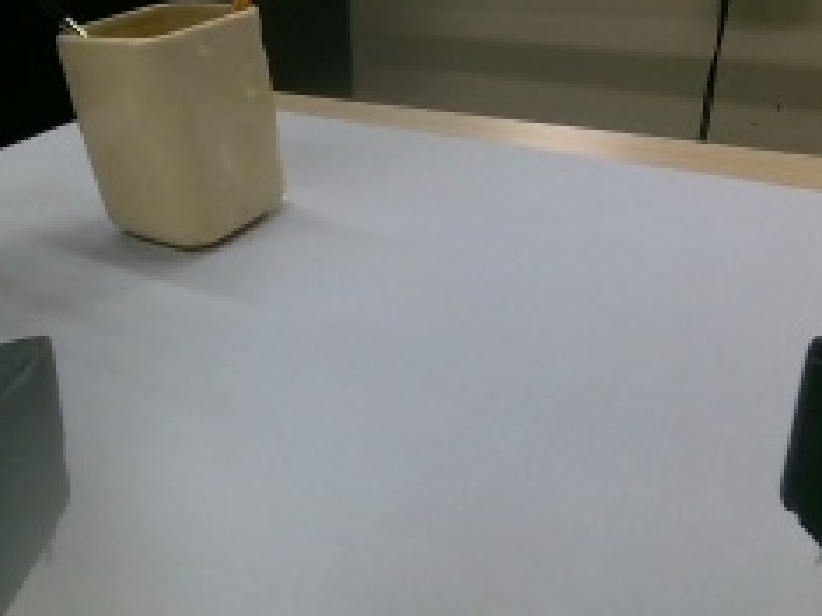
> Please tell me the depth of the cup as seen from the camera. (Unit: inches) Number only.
14.2
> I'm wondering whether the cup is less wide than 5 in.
yes
